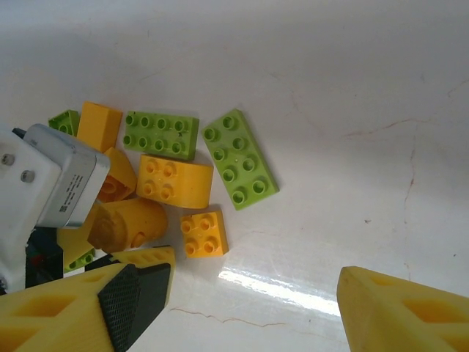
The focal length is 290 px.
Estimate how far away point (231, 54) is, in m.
0.21
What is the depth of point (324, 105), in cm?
18.1
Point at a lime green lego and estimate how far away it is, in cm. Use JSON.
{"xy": [66, 122], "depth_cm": 26.7}
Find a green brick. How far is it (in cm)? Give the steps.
Position in the image: (250, 182)
Opposite edges: (218, 119), (258, 200)
Size in the image = sqrt((258 - 218)**2 + (200 - 119)**2) = 90 px
Real size ~ 6.2 cm
Depth = focal length * real size / size in the image = 290 * 6.2 / 90 = 20.0 cm
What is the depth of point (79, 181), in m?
0.15
